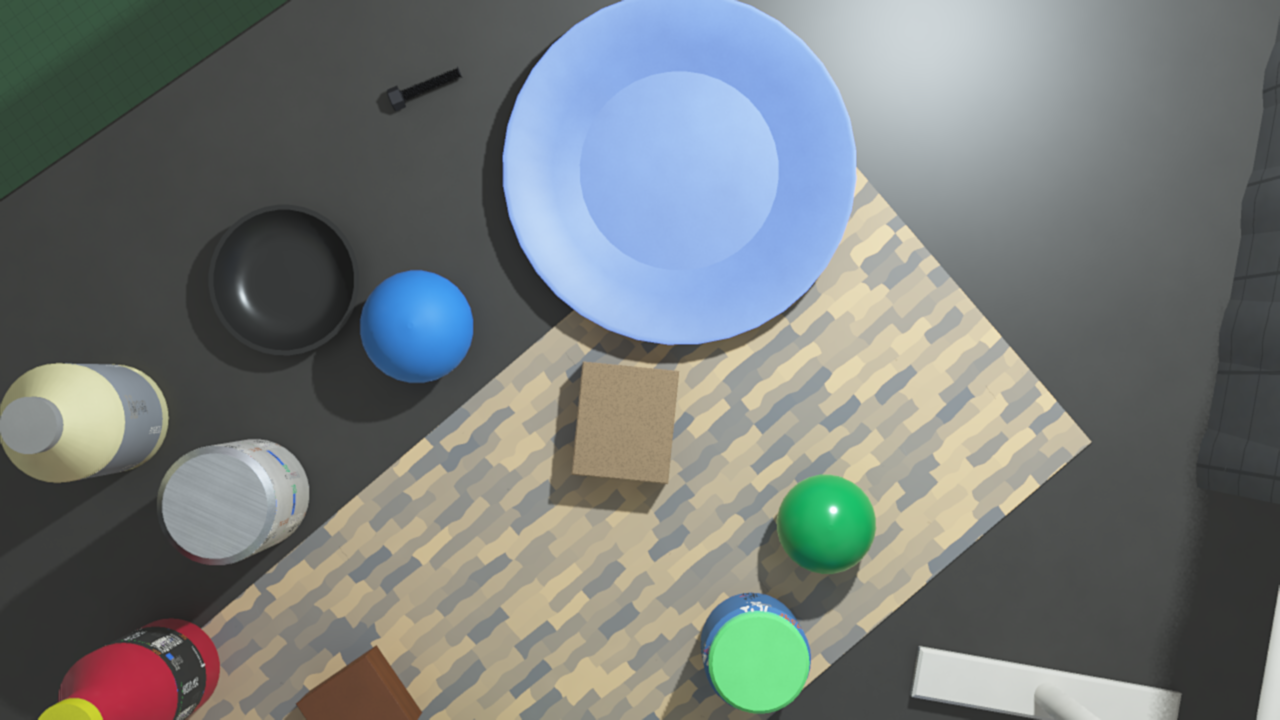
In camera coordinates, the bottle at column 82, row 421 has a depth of 1.12 m.
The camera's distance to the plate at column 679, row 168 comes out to 1.26 m.
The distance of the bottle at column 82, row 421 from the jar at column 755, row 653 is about 0.39 m.
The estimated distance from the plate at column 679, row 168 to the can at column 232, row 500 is 0.34 m.
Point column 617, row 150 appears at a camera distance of 1.26 m.
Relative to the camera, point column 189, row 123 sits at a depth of 1.26 m.
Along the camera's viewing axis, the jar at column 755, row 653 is 1.16 m out.
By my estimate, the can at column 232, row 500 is 1.14 m from the camera.
